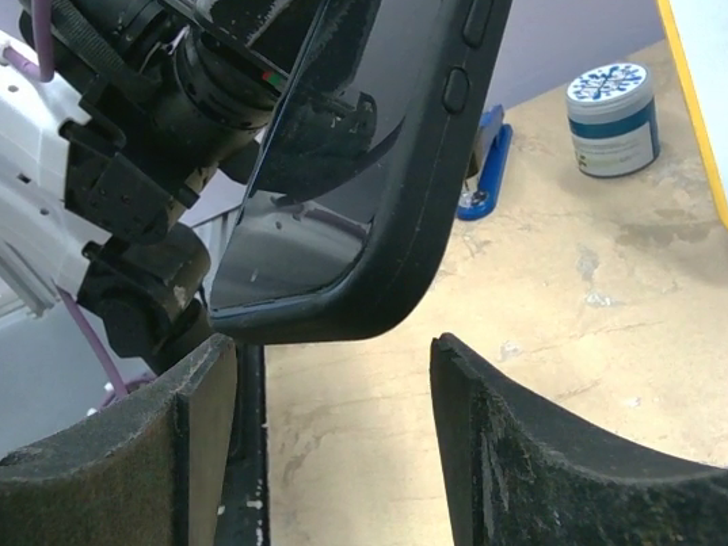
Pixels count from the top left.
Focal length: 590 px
Q: Which one is more distant from the lens: the spot at pixel (313, 56) or the spot at pixel (374, 191)? Use a full sentence.
A: Comparing the spot at pixel (313, 56) with the spot at pixel (374, 191), the object at greater depth is the spot at pixel (313, 56).
Q: Find the distance between the spot at pixel (434, 56) and the camera. Use inches. Use a full sentence.
A: In camera coordinates, the spot at pixel (434, 56) has a depth of 3.3 inches.
Q: Using depth, how far is the spot at pixel (374, 191) from the spot at pixel (313, 56)? Use inches. Use a full sentence.
A: The distance from the spot at pixel (374, 191) to the spot at pixel (313, 56) is 3.0 inches.
Q: Identify the one closer to the camera: the spot at pixel (708, 56) or the spot at pixel (208, 476). Use a full sentence.
A: From the camera's viewpoint, the closer of the spot at pixel (708, 56) and the spot at pixel (208, 476) is the spot at pixel (208, 476).
Q: Estimate, in the real 3D scene, the distance from the spot at pixel (208, 476) to the spot at pixel (204, 424). Use inches. Use a full sentence.
A: The distance of the spot at pixel (208, 476) from the spot at pixel (204, 424) is about 0.4 inches.
Q: How much distance separates the camera from the spot at pixel (204, 424)? Use inches. Use a full sentence.
A: The depth of the spot at pixel (204, 424) is 4.4 inches.
